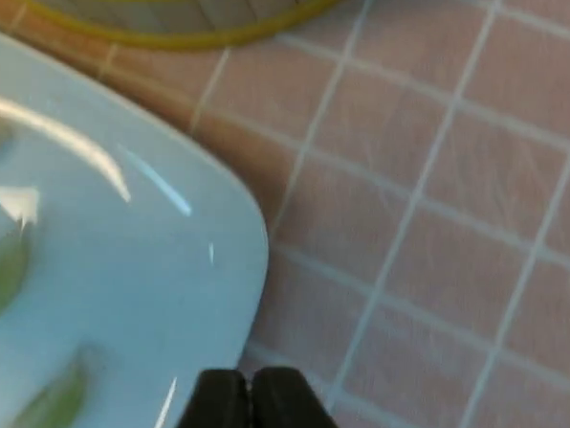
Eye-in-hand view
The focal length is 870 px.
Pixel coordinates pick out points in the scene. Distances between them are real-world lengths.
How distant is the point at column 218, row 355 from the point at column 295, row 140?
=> 9.3 cm.
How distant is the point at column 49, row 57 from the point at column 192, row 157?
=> 7.7 cm.
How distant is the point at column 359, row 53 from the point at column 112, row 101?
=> 10.4 cm.
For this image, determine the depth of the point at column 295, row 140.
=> 35.8 cm.
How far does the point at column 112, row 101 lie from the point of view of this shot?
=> 35.2 cm.
